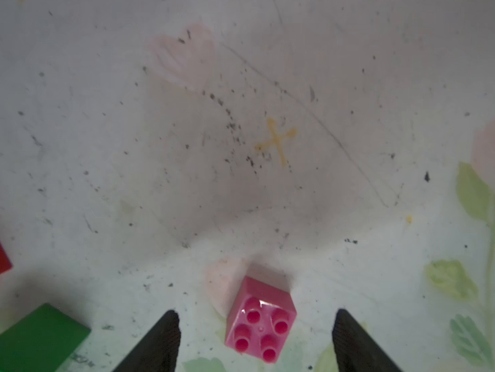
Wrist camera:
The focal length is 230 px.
> How far laterally do the gripper fingers have to travel to be aligned with the pink lego brick located at <261, 320>?
Right 2 millimetres.
> Along the gripper's pointing direction, would the pink lego brick located at <261, 320> lie beyond a 47 millimetres advance? (Y/N)
N.
